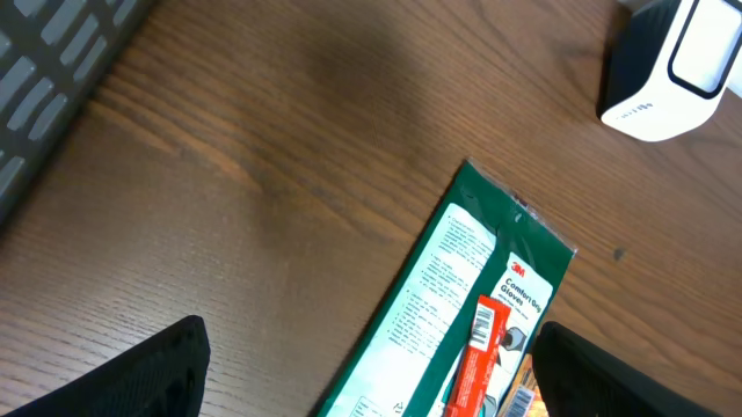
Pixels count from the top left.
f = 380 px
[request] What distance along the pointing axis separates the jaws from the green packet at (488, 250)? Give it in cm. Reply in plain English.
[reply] In the gripper's forward direction, the gap from the tips to the green packet at (488, 250) measures 19.3 cm.
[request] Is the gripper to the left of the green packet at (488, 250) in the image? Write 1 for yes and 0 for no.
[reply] 1
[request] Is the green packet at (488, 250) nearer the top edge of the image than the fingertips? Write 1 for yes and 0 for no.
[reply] 1.
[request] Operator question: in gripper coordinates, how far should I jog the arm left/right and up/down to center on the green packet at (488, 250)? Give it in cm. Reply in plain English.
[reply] To center the green packet at (488, 250) on the tool axis, the gripper moves 9.5 cm right and 9.5 cm down.
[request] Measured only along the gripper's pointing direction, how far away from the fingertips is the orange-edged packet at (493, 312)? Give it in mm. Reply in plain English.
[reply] Along the gripper's pointing direction, the orange-edged packet at (493, 312) lies ahead of the fingertips by 164 mm.
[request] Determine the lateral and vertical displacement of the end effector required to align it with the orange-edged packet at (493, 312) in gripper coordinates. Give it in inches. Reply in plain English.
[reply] To center the orange-edged packet at (493, 312) on the tool axis, the gripper moves 3.8 in right and 5.3 in down.
